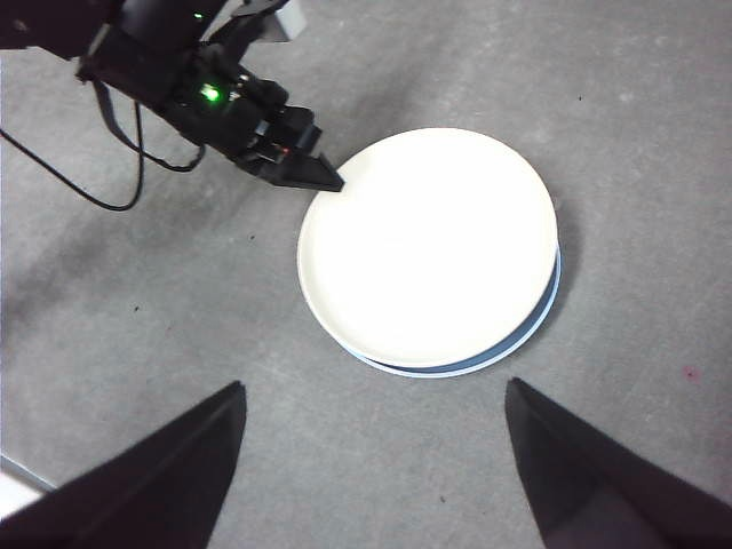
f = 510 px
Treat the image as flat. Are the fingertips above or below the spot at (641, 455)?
above

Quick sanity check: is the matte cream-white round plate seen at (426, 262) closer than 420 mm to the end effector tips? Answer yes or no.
yes

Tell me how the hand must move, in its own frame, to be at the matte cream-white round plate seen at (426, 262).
41 mm right / 70 mm down / 285 mm forward

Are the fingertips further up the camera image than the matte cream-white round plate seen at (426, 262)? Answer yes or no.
no

